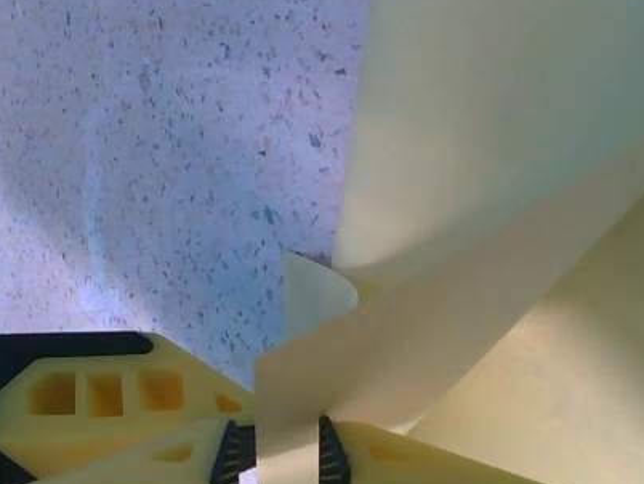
Operator: Between point (615, 460) and point (229, 61), what's the distance in cm? A rough figure will do.
Robot: Roughly 12 cm.
Operator: what's the real distance point (322, 53) to point (388, 84)
In cm, please. A rough figure will do.
Robot: approx 2 cm
Operator: If I'm looking through this camera, how far away is point (615, 460) in cm? A rough figure will do.
Robot: Around 11 cm.
Operator: Need the closer of point (130, 465) and point (50, 459) to the camera.
Robot: point (130, 465)
Operator: Which is the more distant of point (322, 53) and point (383, 379)?
Robot: I think point (322, 53).
Operator: I need to know: is point (229, 61) over 23 cm from the camera? True or false?
Robot: false
Operator: What distance separates point (388, 84) from the camera in cm? A rough figure will do.
Robot: The depth is 13 cm.
Operator: Please give distance of point (383, 379) from point (130, 465). In cm, please. A rough figure will do.
Robot: Roughly 5 cm in a straight line.
